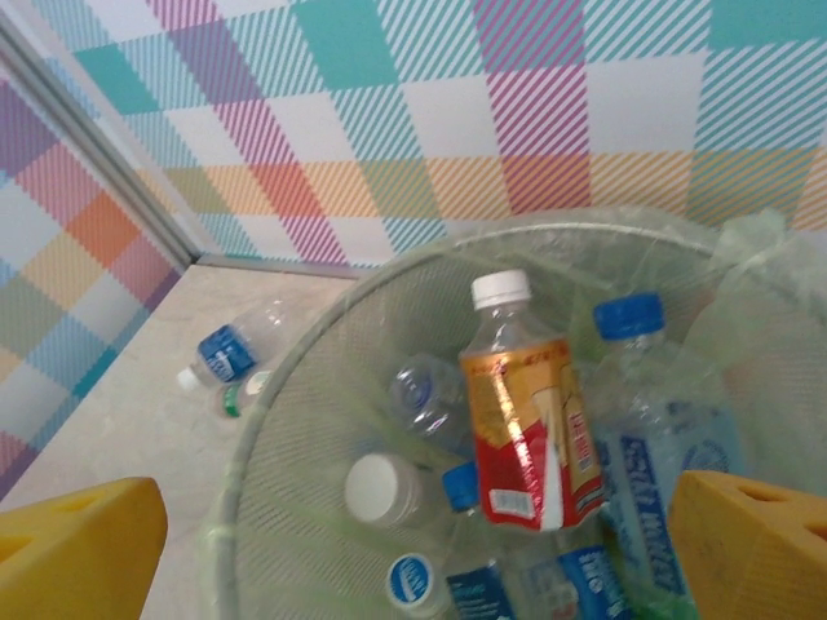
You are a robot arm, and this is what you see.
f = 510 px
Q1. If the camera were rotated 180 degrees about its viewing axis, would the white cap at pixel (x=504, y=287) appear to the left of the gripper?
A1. yes

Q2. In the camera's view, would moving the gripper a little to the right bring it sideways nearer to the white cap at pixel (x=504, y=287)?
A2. yes

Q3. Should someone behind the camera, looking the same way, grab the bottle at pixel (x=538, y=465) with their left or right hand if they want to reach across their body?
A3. left

